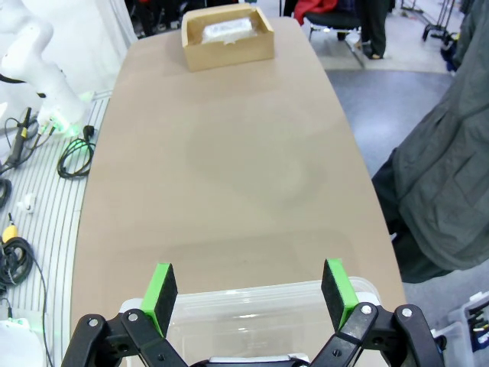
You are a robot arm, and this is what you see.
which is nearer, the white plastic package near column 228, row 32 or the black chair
white plastic package
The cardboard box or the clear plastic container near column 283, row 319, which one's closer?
clear plastic container
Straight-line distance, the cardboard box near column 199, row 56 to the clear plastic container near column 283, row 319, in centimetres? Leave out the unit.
65.3
